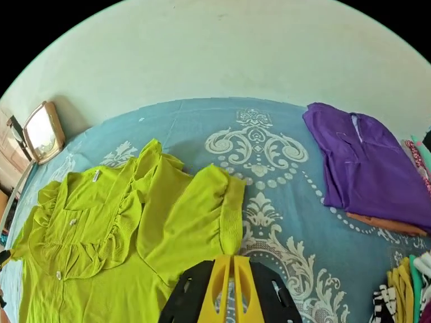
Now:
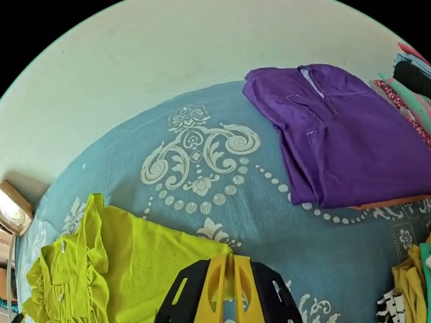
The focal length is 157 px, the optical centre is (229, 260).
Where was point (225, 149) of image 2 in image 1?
[281, 152]
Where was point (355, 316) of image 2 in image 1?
[356, 299]
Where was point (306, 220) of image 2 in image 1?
[331, 219]
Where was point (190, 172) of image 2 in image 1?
[251, 157]
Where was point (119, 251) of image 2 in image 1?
[171, 191]
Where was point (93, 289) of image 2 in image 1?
[122, 217]
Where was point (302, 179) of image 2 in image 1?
[335, 190]
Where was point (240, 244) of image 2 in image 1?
[282, 218]
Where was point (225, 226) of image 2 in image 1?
[272, 202]
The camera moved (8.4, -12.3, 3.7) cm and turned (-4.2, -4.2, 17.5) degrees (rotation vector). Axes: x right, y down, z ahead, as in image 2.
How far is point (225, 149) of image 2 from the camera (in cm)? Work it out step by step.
In image 1: (281, 152)
Lens distortion: too large to triangulate
Estimated depth ≈ 31.6 cm
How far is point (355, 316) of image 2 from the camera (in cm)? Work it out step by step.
In image 1: (356, 299)
Lens distortion: too large to triangulate
Estimated depth ≈ 21.5 cm
